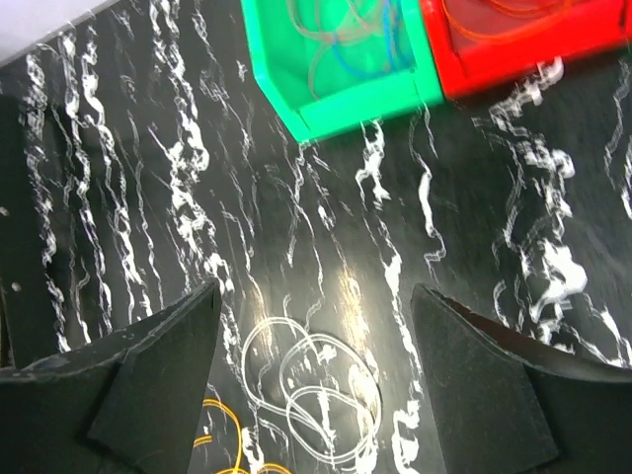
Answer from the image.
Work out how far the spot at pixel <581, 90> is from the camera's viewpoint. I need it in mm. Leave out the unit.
265
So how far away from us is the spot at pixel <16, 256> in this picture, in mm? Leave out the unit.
480
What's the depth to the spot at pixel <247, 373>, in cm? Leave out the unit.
40.6
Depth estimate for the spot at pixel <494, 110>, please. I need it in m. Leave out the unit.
0.289
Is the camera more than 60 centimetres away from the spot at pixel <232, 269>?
No
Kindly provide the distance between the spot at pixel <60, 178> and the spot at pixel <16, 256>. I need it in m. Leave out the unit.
0.112
